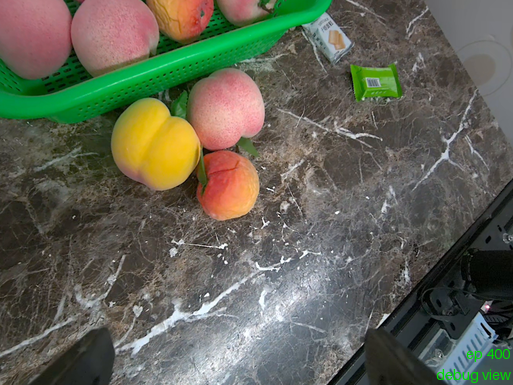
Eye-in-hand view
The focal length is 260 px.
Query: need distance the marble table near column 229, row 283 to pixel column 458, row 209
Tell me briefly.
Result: About 39 cm, straight-line.
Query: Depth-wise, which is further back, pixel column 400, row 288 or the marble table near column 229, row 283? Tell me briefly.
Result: pixel column 400, row 288
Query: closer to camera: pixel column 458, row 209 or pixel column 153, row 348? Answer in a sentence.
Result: Pretty sure it's pixel column 153, row 348.
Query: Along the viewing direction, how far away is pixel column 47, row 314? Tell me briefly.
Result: Close to 23 cm.
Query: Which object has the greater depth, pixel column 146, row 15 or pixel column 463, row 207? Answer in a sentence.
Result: I'd go with pixel column 463, row 207.
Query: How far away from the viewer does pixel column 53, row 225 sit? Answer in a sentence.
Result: That's 25 cm.
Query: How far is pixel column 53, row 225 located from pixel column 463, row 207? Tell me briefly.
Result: Just about 57 cm.
